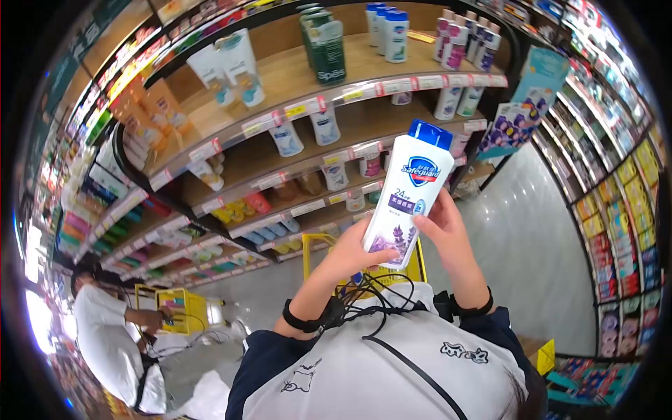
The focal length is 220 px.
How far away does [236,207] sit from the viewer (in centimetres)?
77.1

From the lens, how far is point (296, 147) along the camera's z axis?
2.005ft

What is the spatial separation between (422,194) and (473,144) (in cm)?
77.9

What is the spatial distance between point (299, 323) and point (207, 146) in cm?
45.2

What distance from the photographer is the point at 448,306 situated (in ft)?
1.085

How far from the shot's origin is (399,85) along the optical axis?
17.28 inches

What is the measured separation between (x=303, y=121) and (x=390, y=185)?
501 millimetres

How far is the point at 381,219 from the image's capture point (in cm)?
27.9

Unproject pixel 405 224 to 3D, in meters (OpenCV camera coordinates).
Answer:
(0.077, 0.006, 0.268)

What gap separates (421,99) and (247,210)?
815 mm

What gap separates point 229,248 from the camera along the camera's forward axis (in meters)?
1.121

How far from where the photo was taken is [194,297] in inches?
41.74

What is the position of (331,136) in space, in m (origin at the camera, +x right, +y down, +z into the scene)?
(-0.042, -0.254, 0.625)

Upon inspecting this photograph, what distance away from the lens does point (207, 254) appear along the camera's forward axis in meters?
1.087

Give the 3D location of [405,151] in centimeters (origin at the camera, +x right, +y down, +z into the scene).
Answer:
(7.2, -8.0, 23.8)

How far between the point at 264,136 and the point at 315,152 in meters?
0.177

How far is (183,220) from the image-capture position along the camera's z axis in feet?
2.136
